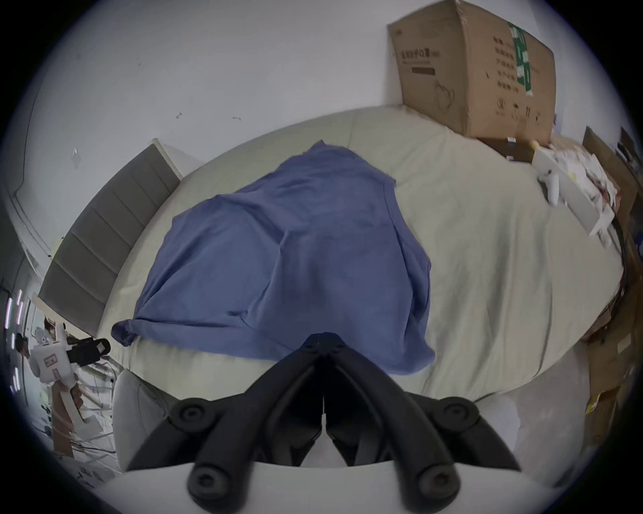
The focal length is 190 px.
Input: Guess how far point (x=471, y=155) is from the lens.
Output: approx. 34.2 cm
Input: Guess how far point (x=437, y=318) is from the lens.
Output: approx. 17.8 cm
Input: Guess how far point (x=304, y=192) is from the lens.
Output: approx. 37.0 cm
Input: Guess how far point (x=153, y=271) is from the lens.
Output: approx. 39.4 cm
